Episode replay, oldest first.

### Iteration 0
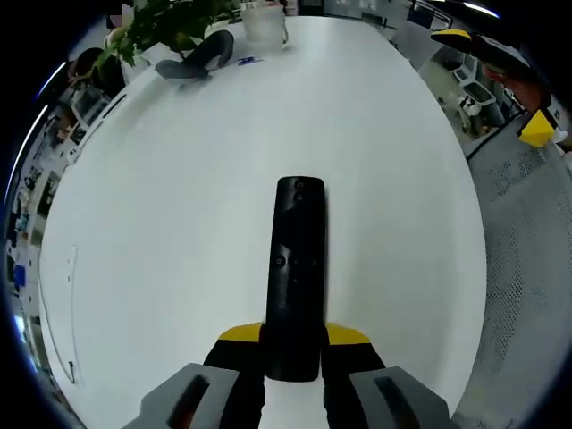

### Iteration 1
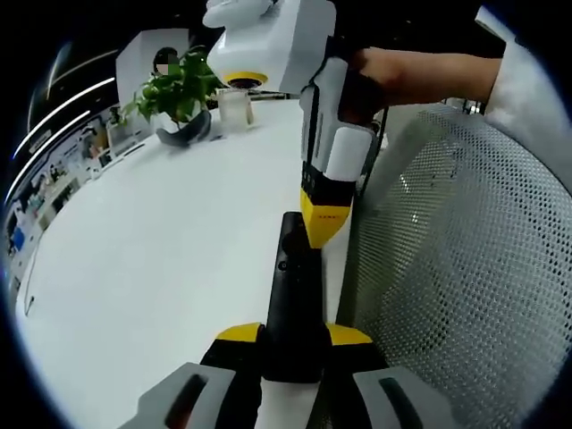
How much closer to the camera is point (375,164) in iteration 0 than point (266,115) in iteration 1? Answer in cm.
48.6 cm

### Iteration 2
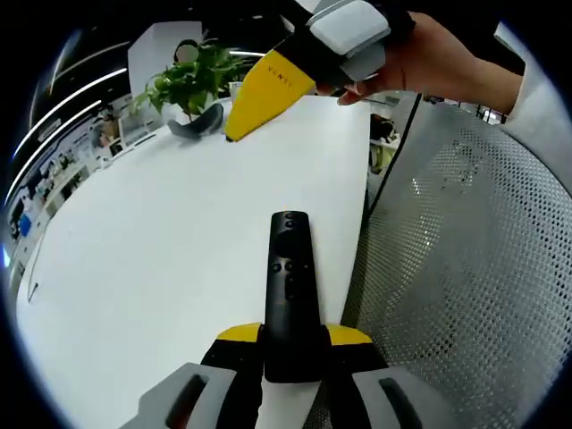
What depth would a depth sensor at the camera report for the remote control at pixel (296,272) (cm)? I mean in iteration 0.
11.5 cm

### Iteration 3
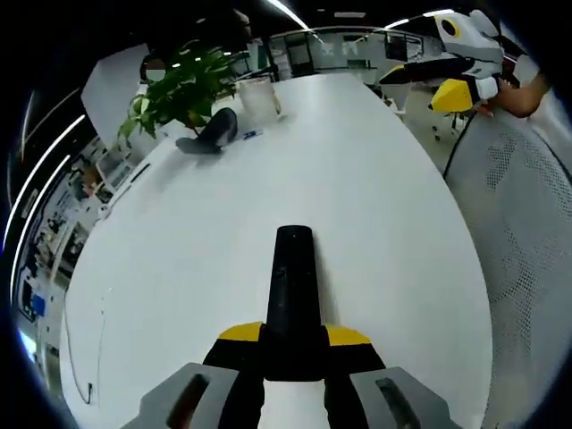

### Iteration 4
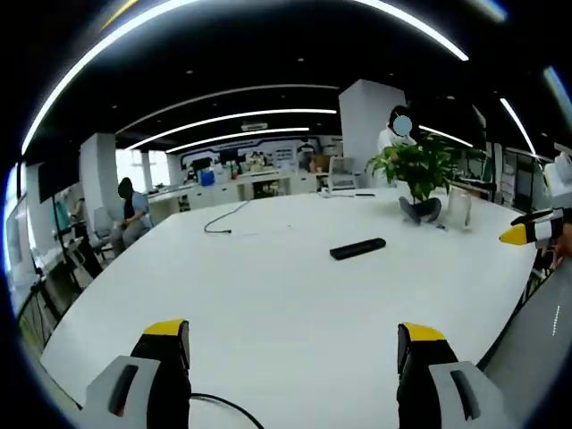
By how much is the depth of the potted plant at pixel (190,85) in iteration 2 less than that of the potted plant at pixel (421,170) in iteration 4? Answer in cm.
19.4 cm
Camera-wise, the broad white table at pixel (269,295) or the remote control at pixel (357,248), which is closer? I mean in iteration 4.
the broad white table
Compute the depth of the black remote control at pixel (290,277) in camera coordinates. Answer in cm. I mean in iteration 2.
12.8 cm
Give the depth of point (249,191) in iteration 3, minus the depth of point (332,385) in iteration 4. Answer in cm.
13.4 cm
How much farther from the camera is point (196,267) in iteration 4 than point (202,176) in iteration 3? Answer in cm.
5.9 cm
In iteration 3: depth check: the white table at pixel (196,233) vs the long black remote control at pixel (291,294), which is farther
the white table
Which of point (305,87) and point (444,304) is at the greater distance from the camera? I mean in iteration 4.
point (305,87)
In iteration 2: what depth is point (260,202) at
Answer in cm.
22.6 cm
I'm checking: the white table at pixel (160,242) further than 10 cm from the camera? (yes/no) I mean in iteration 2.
yes
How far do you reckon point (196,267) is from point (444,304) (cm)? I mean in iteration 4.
52.5 cm
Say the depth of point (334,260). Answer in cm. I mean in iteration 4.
40.2 cm
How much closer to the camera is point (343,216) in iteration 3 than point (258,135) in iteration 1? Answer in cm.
23.1 cm
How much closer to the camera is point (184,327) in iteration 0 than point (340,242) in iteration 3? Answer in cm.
7.0 cm
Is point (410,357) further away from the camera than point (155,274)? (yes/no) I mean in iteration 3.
no
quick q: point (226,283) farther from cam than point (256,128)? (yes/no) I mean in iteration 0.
no
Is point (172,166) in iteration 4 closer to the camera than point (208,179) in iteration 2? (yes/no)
no
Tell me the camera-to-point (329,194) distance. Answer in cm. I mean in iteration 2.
23.4 cm
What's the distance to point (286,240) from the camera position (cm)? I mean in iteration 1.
16.1 cm
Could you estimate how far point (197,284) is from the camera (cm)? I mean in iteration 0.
13.9 cm
